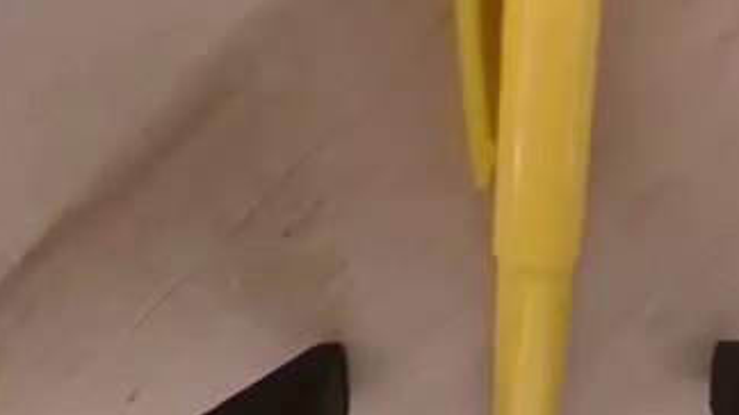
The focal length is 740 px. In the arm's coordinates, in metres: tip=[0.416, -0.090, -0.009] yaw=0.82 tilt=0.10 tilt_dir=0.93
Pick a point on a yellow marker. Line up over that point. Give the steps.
Yellow marker: at (532, 224)
Spot straight below the gripper: (537, 381)
Gap right in the image ≈ -0.003 m
Gap up in the image ≈ 0.026 m
Image right, in the arm's axes = (cos(yaw), sin(yaw)) = (cos(0.82), sin(0.82)) = (0.682, 0.731)
Image up, in the arm's axes = (-sin(yaw), cos(yaw)) = (-0.731, 0.682)
Move = gap right × image right + gap up × image up = -0.003 × (0.682, 0.731) + 0.026 × (-0.731, 0.682) = (-0.021, 0.016) m
Target = tip + move = (0.416, -0.090) + (-0.021, 0.016) = (0.395, -0.074) m
Length of the move = √((-0.021)² + 0.016²) = 0.026 m
Lined up before moving (within 0.02 m)? 0.026 ≥ 0.02, so no
